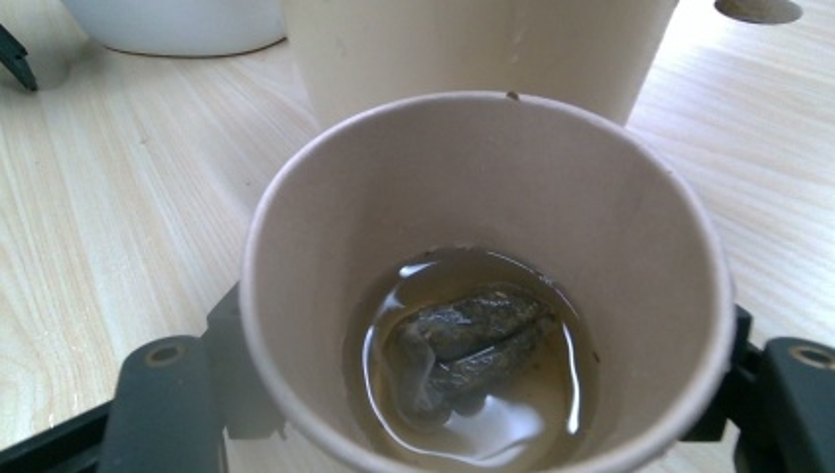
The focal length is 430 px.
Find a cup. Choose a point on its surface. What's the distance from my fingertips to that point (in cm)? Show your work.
Where the fingertips would meet: at (450, 260), depth ~ 11.2 cm
Cup: at (385, 52), depth ~ 11.8 cm
Ahead = object depth - fingertip depth = 11.8 - 11.2 = 0.6 cm
Right of the fingertips ~ -1.8 cm
Down from the fingertips ~ -5.7 cm
Total distance = sqrt(ahead**2 + right**2 + down**2) = sqrt(0.6**2 + (-1.8)**2 + (-5.7)**2) = 6.0 cm
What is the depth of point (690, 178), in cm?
18.6
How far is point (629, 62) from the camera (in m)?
0.12
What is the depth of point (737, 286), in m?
0.15
